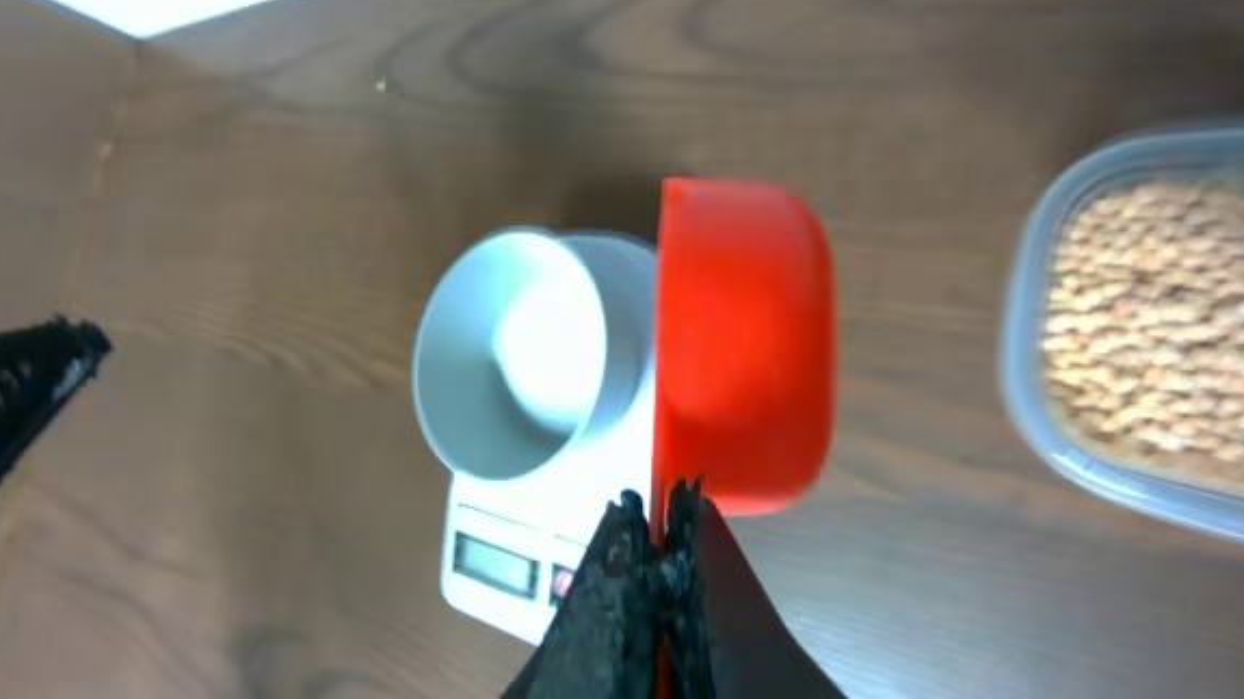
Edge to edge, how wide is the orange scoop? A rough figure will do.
0.03 m
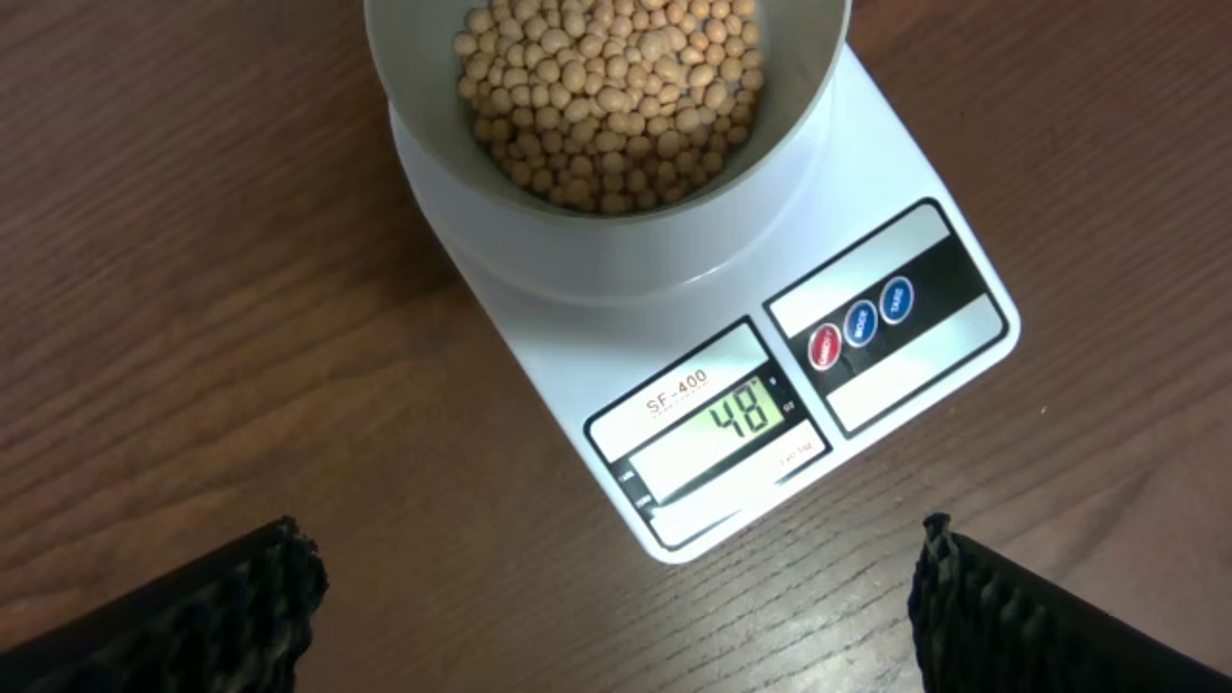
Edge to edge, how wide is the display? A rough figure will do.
0.02 m
